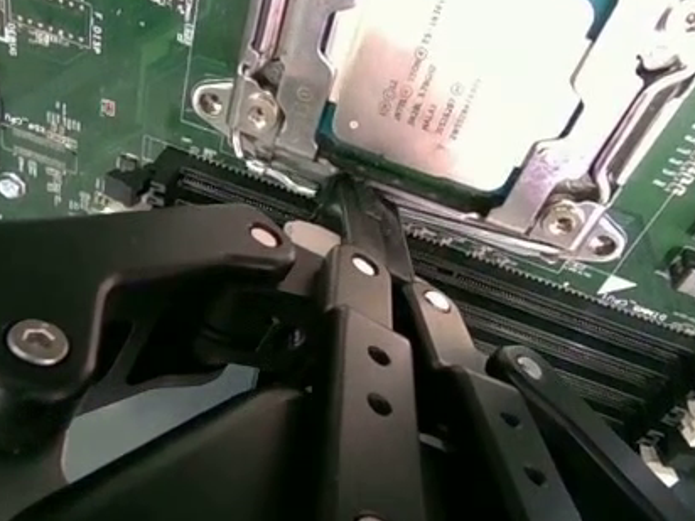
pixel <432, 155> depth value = 5.6 inches
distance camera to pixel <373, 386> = 3.4 inches
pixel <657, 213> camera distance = 5.8 inches
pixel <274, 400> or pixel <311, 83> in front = Pixel <274, 400>
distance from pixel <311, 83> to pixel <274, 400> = 2.9 inches
